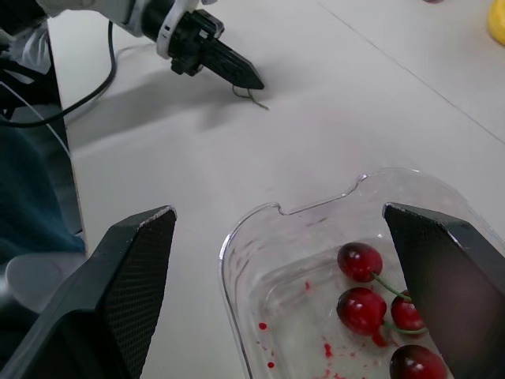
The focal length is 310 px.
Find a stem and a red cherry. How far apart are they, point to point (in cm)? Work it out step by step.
Stem: at (377, 278), depth: about 21.1 cm
Red cherry: at (358, 260), depth: about 21.2 cm
Offset across the image: about 1.8 cm
Depth offset = 21.2 - 21.1 = 0.1 cm
Total distance = sqrt(offset across the image^2 + depth offset^2) = sqrt(1.8^2 + 0.1^2) = 1.8 cm
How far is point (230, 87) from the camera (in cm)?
36.2
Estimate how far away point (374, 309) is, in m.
0.19
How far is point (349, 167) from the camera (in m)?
0.29
